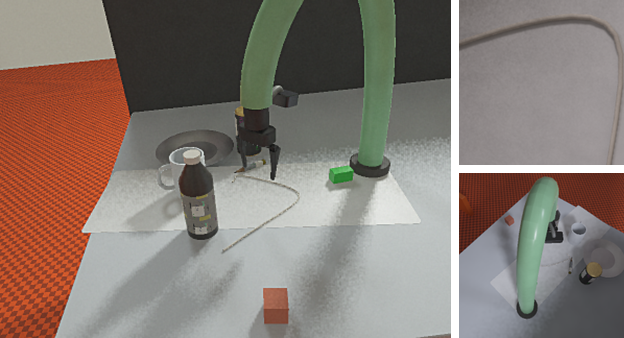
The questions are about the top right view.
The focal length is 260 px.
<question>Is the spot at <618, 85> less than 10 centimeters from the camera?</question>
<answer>No</answer>
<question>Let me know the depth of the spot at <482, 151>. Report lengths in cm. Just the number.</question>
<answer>22.0</answer>
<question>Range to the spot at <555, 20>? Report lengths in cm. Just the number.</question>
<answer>20.0</answer>
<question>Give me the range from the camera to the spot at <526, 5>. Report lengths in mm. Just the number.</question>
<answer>202</answer>
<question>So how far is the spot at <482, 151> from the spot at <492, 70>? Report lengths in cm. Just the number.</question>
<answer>7.1</answer>
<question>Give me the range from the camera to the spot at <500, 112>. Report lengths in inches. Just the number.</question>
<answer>8.5</answer>
